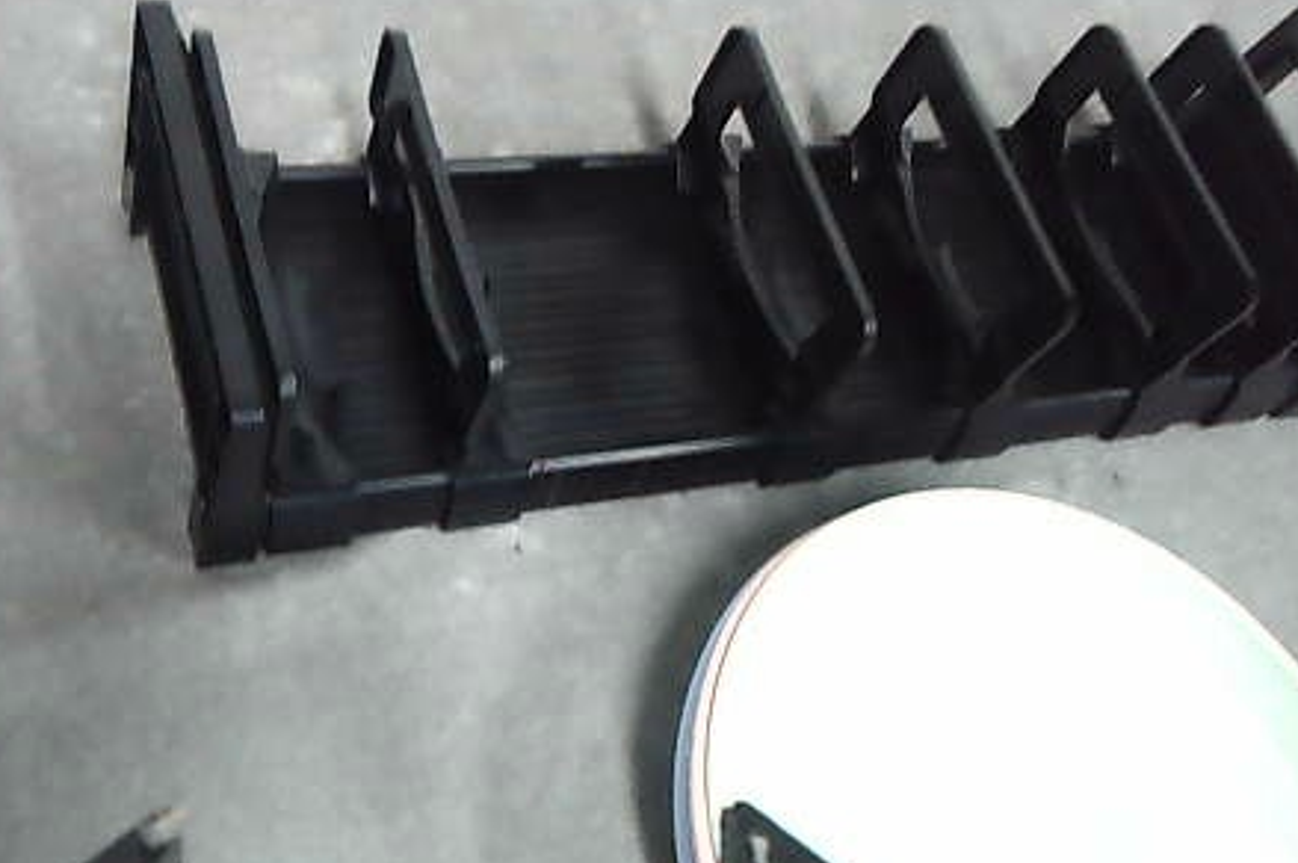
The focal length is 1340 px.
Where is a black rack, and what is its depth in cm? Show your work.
Pixel: (421, 341)
Endpoints: (751, 33), (751, 480)
Size in pixels = 480 - 33 = 447 px
Physical size ≈ 13.0 cm
Depth = focal length * physical size / size in pixels = 1340 * 13.0 / 447 = 39.0 cm
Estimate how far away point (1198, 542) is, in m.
0.452
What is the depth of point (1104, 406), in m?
0.442
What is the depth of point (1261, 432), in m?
0.481
